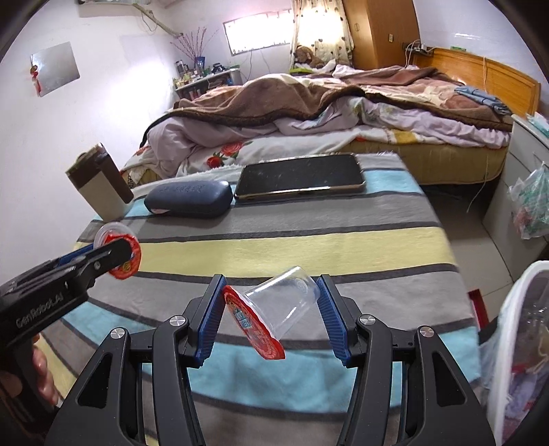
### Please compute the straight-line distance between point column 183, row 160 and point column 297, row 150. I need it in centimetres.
~38.3 cm

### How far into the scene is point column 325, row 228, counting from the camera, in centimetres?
Approximately 19.2 cm.

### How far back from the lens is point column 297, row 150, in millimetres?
Around 603 mm.

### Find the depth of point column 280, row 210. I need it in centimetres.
22.6 cm.

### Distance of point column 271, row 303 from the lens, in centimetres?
That's 10.6 cm.

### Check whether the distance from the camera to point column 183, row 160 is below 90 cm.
yes

